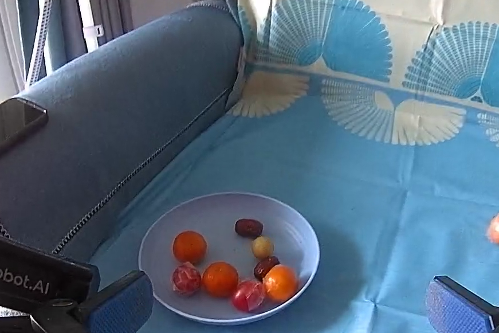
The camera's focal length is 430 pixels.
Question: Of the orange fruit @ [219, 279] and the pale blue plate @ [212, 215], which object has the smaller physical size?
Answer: The orange fruit

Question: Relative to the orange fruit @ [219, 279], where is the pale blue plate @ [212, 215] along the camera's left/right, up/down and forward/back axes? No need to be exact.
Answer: 2cm to the left; 6cm up; 10cm forward

